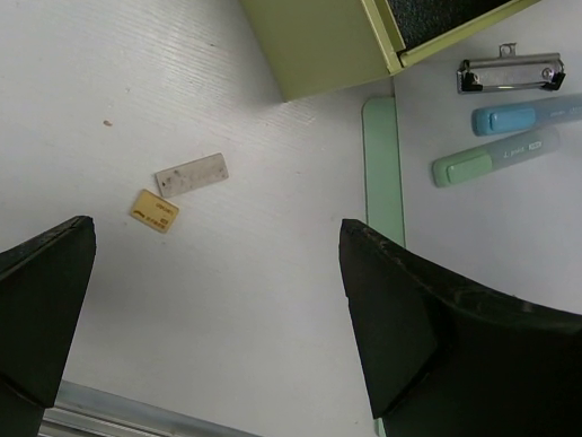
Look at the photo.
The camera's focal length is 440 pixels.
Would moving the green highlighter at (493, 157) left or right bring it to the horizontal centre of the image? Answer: left
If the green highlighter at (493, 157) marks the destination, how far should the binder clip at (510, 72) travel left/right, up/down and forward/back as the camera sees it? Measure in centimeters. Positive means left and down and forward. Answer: 1.8, 7.4, -0.5
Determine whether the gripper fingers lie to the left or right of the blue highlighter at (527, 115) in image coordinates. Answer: left
